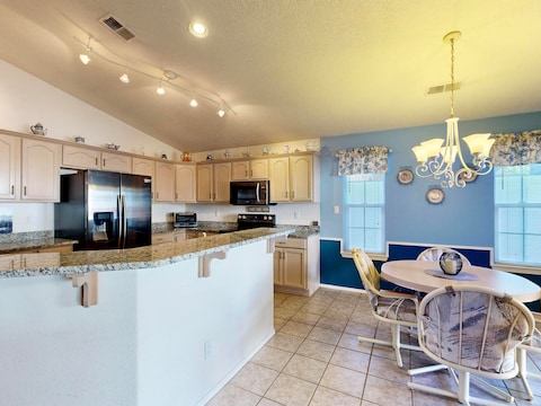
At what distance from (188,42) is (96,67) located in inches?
53.4

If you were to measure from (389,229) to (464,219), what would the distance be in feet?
2.91

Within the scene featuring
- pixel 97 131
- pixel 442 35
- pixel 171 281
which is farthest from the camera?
pixel 97 131

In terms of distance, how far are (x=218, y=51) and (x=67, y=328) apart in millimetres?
2408

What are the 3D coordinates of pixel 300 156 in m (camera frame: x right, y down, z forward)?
(0.44, -0.71, 4.10)

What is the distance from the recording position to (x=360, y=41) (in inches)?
88.8

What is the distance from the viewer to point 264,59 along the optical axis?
2.55 metres

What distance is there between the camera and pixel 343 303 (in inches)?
144

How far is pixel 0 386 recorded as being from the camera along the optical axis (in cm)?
111

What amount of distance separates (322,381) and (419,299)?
1.05 m

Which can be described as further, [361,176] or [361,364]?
[361,176]

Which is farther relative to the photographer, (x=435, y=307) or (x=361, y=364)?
(x=361, y=364)

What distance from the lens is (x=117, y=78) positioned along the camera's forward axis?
3.14m

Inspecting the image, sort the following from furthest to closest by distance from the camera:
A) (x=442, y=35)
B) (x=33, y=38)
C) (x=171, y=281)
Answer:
(x=33, y=38), (x=442, y=35), (x=171, y=281)

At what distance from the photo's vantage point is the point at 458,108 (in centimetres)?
323

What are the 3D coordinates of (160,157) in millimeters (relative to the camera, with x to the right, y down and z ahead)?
(-1978, -817, 4749)

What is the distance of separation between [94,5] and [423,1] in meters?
2.50

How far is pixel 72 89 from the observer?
11.4 feet

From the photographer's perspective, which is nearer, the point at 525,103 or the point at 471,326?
the point at 471,326

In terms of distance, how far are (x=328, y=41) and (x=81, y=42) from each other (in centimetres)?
241

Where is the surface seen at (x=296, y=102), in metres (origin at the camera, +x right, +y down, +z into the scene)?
(0.31, -1.23, 3.28)

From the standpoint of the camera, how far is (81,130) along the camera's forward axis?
3710 millimetres

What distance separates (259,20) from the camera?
6.95 ft
